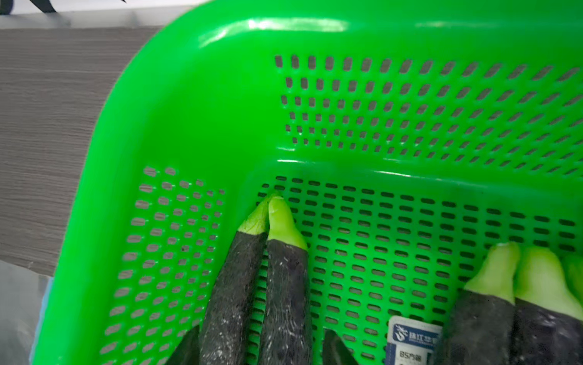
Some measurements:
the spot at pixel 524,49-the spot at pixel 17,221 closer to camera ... the spot at pixel 524,49
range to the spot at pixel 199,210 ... 0.148 m
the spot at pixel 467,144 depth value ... 0.143 m
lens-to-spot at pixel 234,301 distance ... 0.146 m
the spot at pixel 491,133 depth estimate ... 0.132 m
